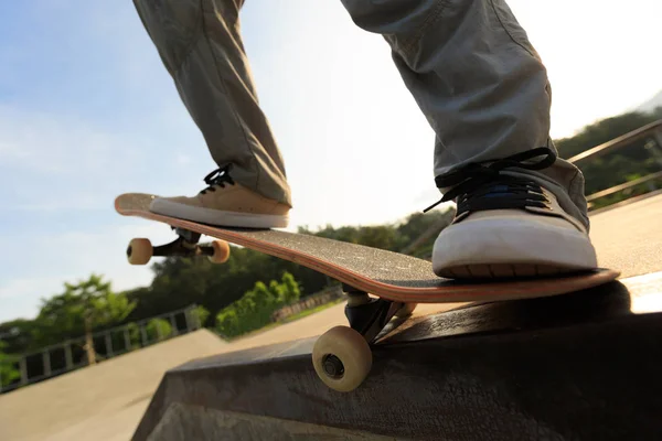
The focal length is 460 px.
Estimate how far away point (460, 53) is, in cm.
44.4
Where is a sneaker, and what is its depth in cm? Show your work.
Pixel: (508, 225)
Endpoints: (426, 210), (589, 240)
Span in pixels = √((589 − 426)² + (240 − 210)²) = 166 px
Physical span ≈ 13.3 cm
Distance = focal length × physical span / span in pixels = 460 × 13.3 / 166 = 36.9 cm
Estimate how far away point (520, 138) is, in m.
0.425
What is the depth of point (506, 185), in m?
0.407
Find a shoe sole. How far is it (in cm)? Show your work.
Pixel: (510, 250)
Endpoints: (433, 250), (594, 249)
Span in pixels = √((594 − 433)² + (250 − 249)²) = 161 px
Physical span ≈ 12.5 cm
Distance = focal length × physical span / span in pixels = 460 × 12.5 / 161 = 35.7 cm
